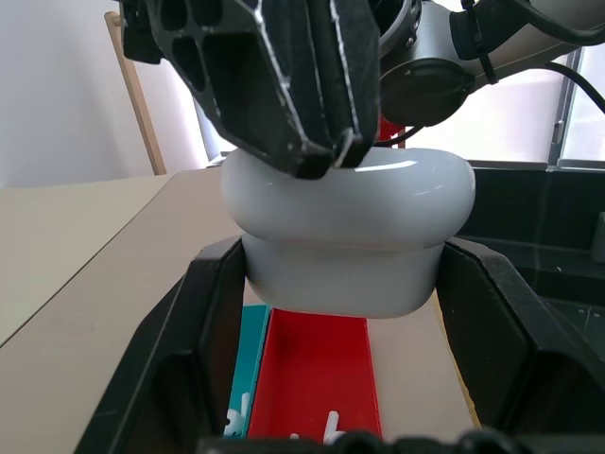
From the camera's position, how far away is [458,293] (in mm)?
84

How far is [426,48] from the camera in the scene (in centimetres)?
24.8

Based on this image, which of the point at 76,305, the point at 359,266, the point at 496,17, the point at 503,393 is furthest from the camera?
the point at 76,305

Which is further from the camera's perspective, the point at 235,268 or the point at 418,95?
the point at 418,95

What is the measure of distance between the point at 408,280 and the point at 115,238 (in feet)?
1.748

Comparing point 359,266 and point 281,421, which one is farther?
point 281,421

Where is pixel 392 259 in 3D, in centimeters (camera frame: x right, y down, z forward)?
(2.1, 0.7, 8.6)

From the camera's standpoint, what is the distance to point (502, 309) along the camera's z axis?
6.6cm

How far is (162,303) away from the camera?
0.229ft

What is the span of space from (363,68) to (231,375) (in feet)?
0.216

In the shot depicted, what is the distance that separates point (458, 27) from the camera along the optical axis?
248 mm

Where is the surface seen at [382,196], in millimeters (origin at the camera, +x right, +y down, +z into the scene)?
(16, -6, 72)

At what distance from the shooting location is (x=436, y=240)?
0.254 ft

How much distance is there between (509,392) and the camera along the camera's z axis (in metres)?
0.064

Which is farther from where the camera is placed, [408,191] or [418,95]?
[418,95]

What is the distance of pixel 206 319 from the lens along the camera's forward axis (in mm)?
65

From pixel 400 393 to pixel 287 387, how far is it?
77mm

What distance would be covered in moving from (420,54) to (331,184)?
219mm

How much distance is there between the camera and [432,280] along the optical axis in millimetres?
92

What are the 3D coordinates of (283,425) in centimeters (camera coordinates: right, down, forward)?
(-1.2, 12.6, 23.6)

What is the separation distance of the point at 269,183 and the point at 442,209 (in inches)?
1.36

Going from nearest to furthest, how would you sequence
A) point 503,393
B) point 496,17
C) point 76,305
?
point 503,393 → point 496,17 → point 76,305
